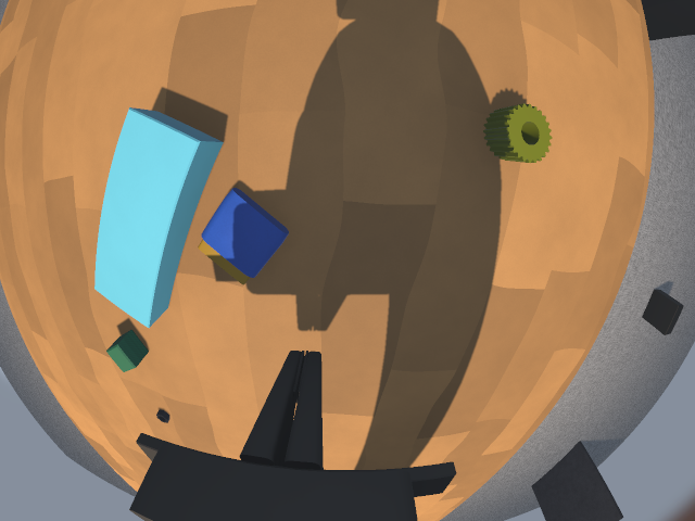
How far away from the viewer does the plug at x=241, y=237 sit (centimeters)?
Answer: Estimated at 13.0 cm.
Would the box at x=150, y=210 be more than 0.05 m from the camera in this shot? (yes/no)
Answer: yes
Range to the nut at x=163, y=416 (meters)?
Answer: Estimated at 0.195 m.
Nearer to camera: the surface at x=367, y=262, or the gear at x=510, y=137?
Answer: The gear at x=510, y=137, it seems.
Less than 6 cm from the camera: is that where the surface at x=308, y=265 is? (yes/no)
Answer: no
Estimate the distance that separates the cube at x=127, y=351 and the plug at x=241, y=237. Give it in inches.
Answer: That's roughly 5.4 in.
